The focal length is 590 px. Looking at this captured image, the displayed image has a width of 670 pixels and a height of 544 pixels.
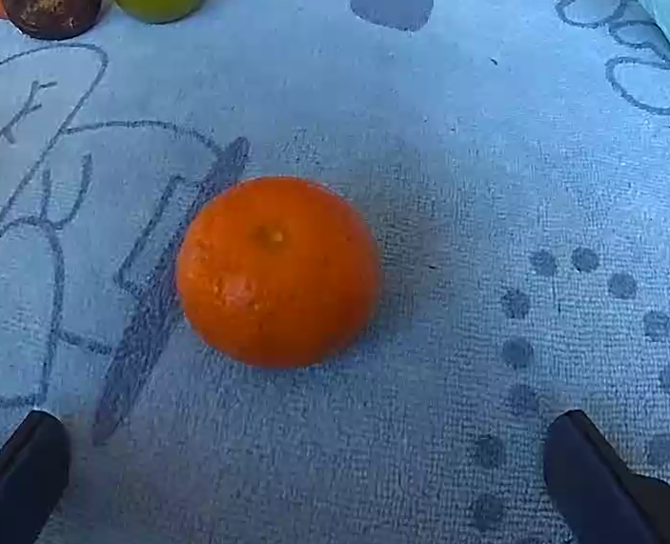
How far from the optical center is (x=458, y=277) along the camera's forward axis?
135 millimetres

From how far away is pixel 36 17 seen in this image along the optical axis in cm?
18.1

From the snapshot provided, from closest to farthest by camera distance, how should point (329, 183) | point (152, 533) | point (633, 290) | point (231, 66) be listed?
1. point (152, 533)
2. point (633, 290)
3. point (329, 183)
4. point (231, 66)

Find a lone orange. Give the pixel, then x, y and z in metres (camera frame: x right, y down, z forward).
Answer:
(276,271), at (-0.010, 0.000, 0.101)

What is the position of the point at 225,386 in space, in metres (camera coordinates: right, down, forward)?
(-0.023, 0.024, 0.119)

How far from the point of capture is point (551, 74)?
181 mm

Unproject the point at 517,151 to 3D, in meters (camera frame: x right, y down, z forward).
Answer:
(0.052, -0.034, 0.159)

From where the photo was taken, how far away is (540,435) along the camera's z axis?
0.371 feet

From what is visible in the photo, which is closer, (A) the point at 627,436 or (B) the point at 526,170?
(A) the point at 627,436

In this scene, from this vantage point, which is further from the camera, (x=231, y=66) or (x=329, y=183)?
(x=231, y=66)

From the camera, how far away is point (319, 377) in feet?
0.396

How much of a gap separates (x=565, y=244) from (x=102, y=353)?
114 mm

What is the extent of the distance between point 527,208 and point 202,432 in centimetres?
9.7

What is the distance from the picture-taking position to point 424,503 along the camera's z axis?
0.346 feet

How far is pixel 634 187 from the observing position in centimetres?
15.0

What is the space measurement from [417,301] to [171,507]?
69 mm

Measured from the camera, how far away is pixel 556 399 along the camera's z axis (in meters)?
0.117

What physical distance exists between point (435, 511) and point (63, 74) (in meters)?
0.178
